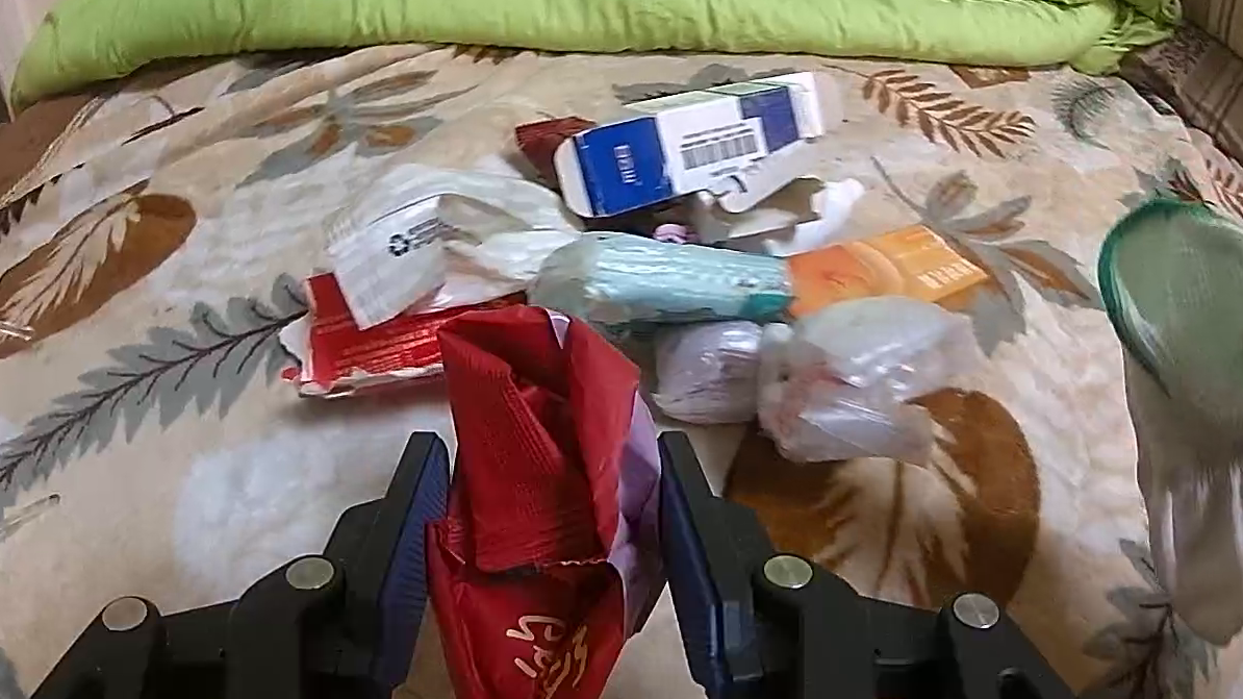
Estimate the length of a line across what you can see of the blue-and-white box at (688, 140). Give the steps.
Physical size ≈ 4.0 cm
Edges: (680, 96), (699, 193)
Size in the image = √((699 − 680)² + (193 − 96)²) = 99 px
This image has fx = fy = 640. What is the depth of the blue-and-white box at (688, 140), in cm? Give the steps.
Distance = focal length × physical size / size in the image = 640 × 4.0 / 99 = 25.9 cm
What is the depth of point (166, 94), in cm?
44.1
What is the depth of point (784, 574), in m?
0.076
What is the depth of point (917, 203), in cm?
31.0
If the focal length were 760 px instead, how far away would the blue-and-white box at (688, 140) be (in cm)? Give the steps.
Distance = focal length × physical size / size in the image = 760 × 4.0 / 99 = 30.7 cm
